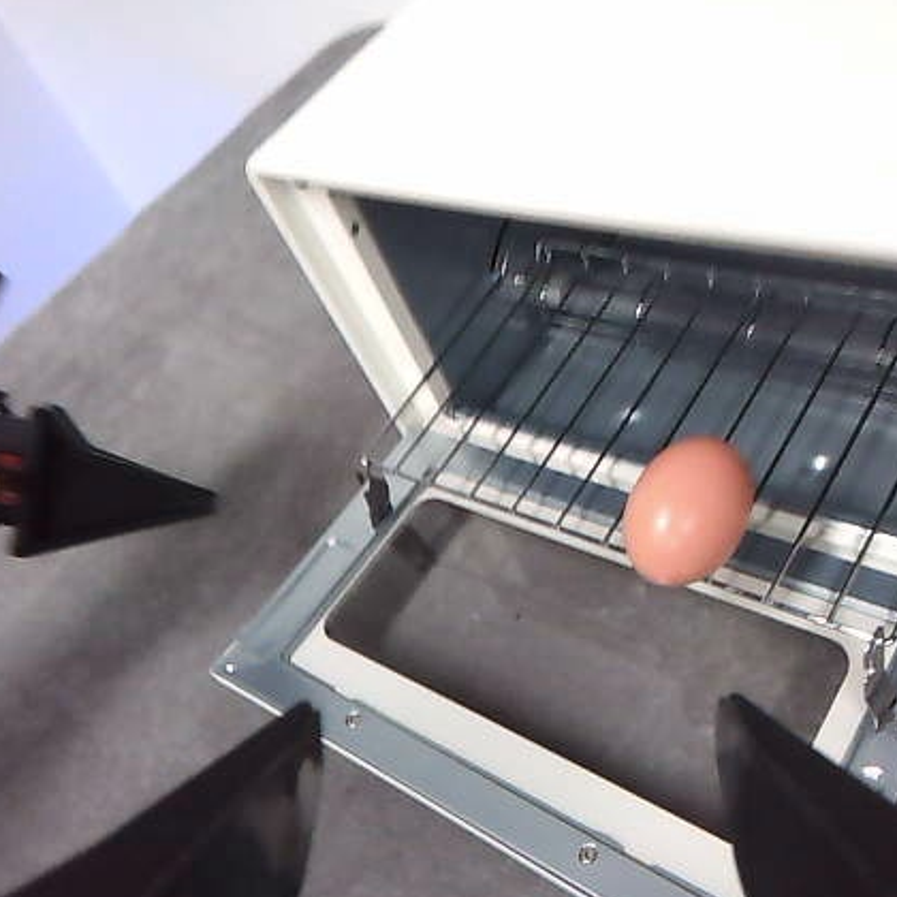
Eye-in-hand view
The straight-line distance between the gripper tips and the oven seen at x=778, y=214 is 20 centimetres.
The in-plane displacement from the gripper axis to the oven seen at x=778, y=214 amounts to 7 centimetres right and 5 centimetres up.
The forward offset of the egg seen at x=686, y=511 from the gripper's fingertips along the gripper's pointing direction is 22 centimetres.
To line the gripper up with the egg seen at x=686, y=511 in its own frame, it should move 6 centimetres right and 6 centimetres down.
